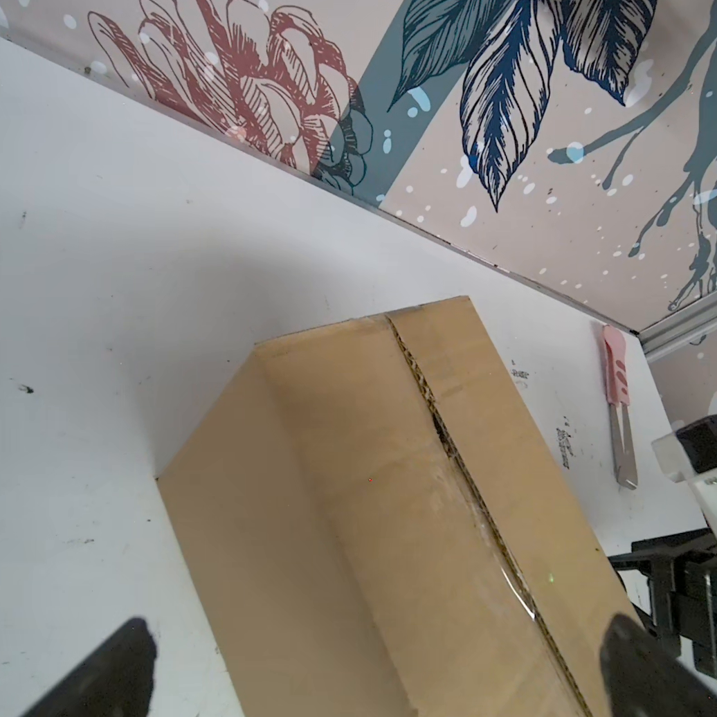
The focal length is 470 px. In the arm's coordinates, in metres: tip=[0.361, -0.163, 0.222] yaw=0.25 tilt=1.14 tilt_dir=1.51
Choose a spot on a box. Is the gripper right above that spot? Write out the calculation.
Box: pixel (412, 594)
Spot straight below the gripper: (146, 675)
Gap right in the picture ≈ 0.048 m
Gap up in the picture ≈ 0.018 m
Picture right, in the arm's axes = (cos(yaw), sin(yaw)) = (cos(0.25), sin(0.25)) = (0.969, 0.247)
Picture up, in the arm's axes = (-sin(yaw), cos(yaw)) = (-0.247, 0.969)
Move = gap right × picture right + gap up × picture up = 0.048 × (0.969, 0.247) + 0.018 × (-0.247, 0.969) = (0.042, 0.029) m
New position = tip + move = (0.361, -0.163) + (0.042, 0.029) = (0.403, -0.134) m
Distance to move = √(0.042² + 0.029²) = 0.051 m
Lined up (within 0.02 m)? 0.051 ≥ 0.02, so no
